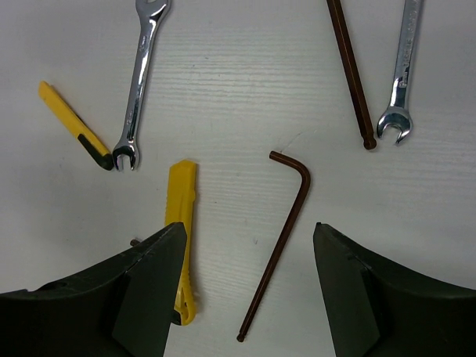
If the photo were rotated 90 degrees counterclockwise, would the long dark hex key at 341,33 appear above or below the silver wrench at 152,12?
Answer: Above
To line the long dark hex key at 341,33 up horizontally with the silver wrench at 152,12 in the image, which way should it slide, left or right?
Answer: Left
